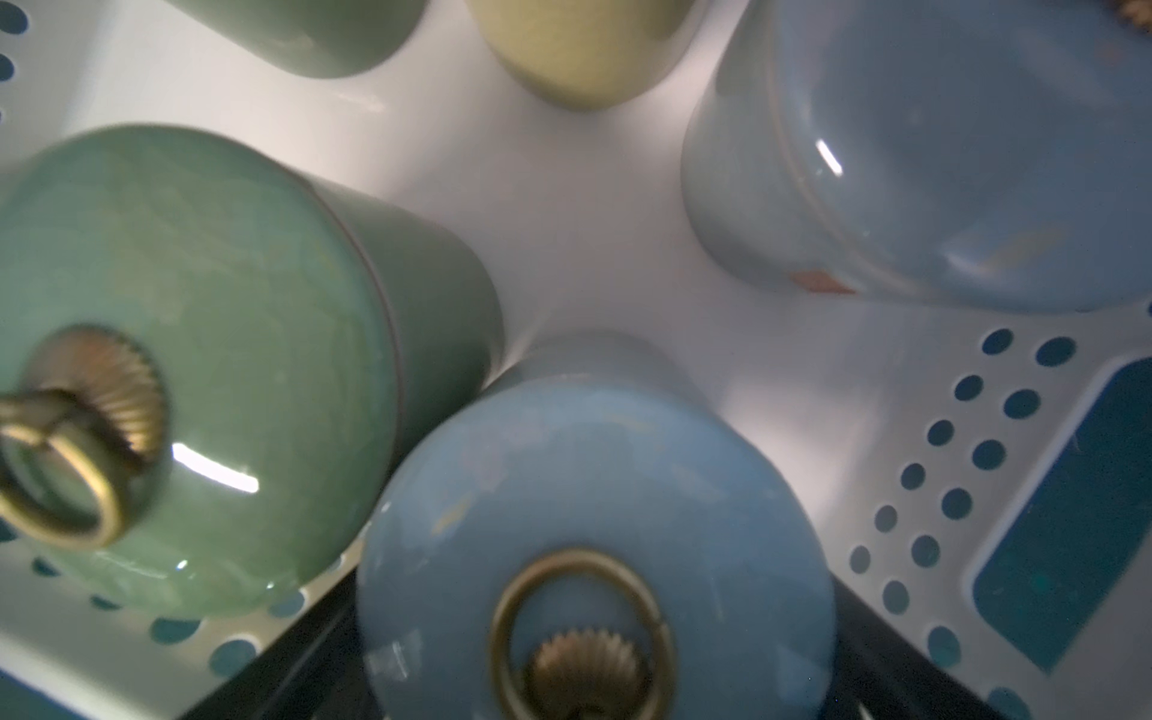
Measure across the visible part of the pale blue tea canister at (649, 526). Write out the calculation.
True size ≈ 6.6 cm
Edges: (369, 526), (811, 526)
Apparent size = 811 - 369 = 442 px
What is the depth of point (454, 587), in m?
0.057
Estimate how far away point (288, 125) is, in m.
0.142
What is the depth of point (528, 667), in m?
0.054
